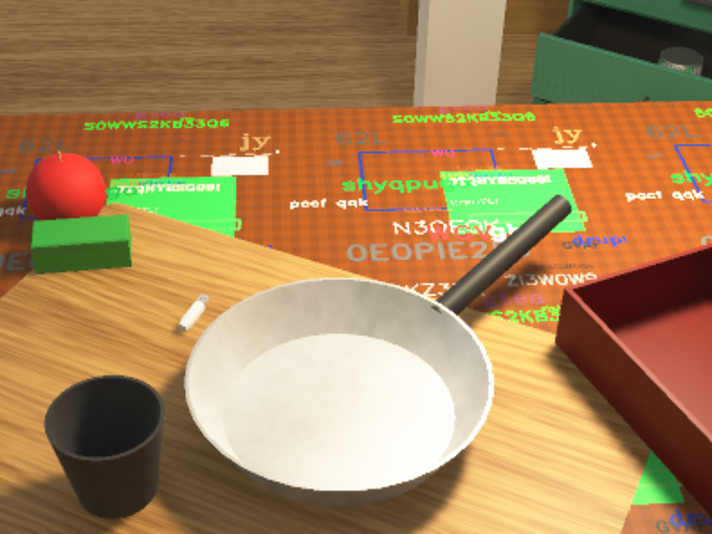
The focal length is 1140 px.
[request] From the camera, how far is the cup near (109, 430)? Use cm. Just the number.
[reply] 85.1
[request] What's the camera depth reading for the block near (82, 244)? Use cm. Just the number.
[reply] 103.3
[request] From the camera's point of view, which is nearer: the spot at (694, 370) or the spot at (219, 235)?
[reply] spot at (694, 370)
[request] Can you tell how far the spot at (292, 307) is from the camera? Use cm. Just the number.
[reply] 97.2
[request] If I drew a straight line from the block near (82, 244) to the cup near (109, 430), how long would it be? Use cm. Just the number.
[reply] 24.0
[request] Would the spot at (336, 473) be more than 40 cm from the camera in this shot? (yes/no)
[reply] yes
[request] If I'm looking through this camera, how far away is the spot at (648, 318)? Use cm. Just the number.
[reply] 100.8
